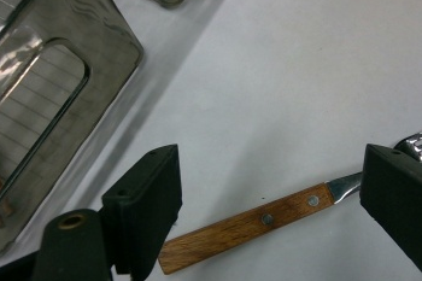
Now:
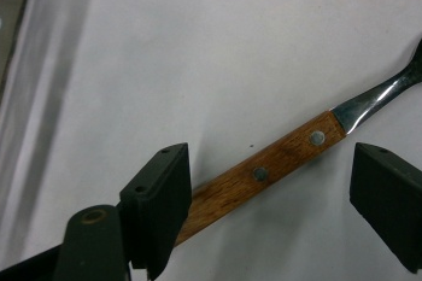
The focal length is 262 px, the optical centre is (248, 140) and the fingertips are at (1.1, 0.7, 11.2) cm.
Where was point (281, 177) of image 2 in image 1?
[282, 225]
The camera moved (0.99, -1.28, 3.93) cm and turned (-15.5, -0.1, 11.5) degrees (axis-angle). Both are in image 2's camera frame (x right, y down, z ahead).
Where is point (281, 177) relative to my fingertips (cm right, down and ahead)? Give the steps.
Match in image 1: (282, 225)
Lens distortion: small
With the camera's turn undone = (282, 225) rotated by (15.5, 0.1, -11.5) degrees = (290, 144)
Parallax in y = 144 - 177 = -33 px
Pixels from centre = 144 - 140 = 4 px
Depth = (focal length * move down - pixels from centre * move ahead) / parallax = (262 * (-1.28) - 4 * 3.93) / (-33) = (-335.36 - 15.72) / (-33) = -351.08 / (-33) = 10.6 cm
Right of the camera = (x - centre x) * depth / focal length = (281 - 248) * 10.6 / 262 = 1.3 cm
Down from the camera = (y - centre y) * depth / focal length = (177 - 140) * 10.6 / 262 = 1.5 cm
From the fingertips = (right, down, depth) - fingertips = (1.3, 1.5, 10.6) - (1.1, 0.7, 11.2) = (0.2, 0.8, -0.6) cm
Between the fingers? yes
